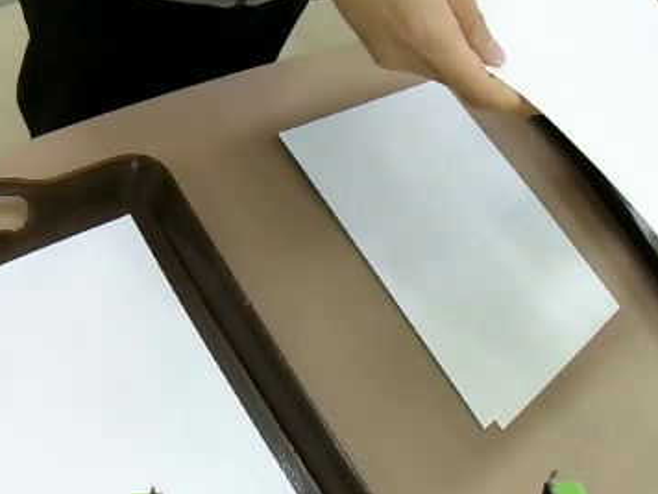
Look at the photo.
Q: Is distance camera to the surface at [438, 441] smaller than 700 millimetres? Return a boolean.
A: True
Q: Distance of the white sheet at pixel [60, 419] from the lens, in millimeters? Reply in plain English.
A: Close to 381 millimetres.
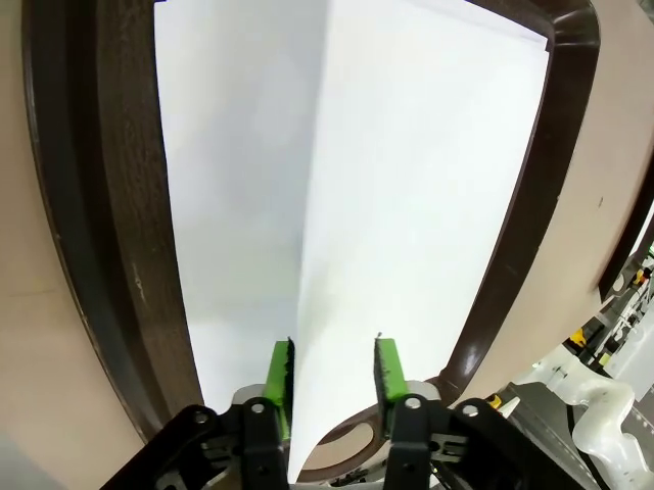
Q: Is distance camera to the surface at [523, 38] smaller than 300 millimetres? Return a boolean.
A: True
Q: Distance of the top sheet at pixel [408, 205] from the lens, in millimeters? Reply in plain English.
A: Close to 180 millimetres.
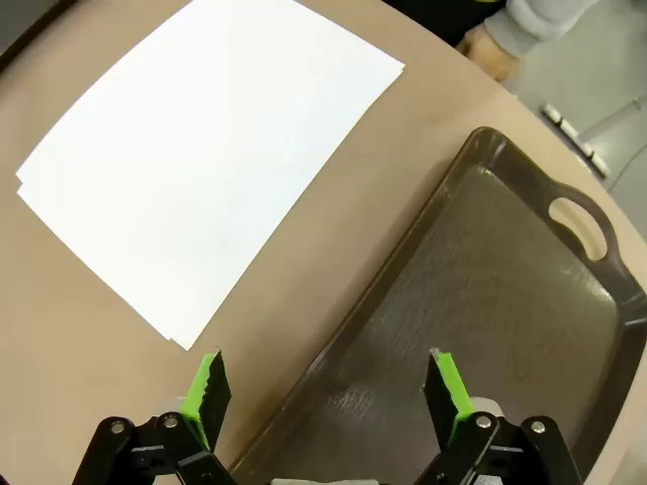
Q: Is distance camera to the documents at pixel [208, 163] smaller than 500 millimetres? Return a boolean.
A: True
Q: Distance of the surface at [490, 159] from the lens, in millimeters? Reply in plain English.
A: Close to 283 millimetres.
